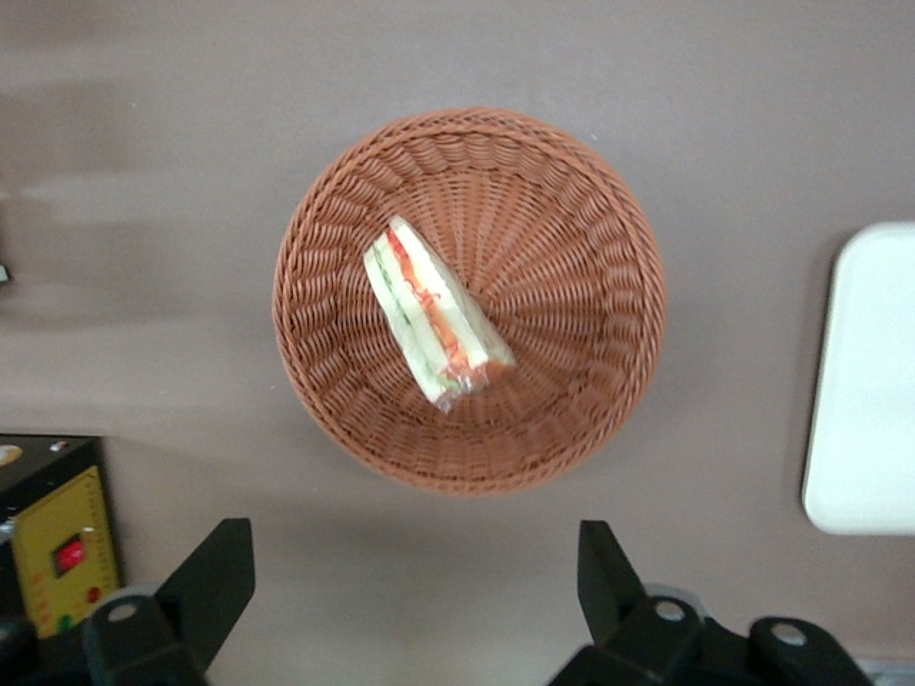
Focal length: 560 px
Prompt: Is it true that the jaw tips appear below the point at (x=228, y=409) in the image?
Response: Yes.

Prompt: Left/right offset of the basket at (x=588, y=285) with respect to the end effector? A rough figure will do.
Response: Right by 12 centimetres.

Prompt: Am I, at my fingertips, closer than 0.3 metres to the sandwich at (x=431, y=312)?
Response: Yes.

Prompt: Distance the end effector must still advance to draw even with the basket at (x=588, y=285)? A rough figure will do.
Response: Approx. 29 centimetres.

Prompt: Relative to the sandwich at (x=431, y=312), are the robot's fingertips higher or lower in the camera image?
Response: In the camera image, the robot's fingertips appear lower than the sandwich at (x=431, y=312).

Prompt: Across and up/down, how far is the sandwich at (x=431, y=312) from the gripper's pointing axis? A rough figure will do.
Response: Left by 1 centimetre, up by 4 centimetres.

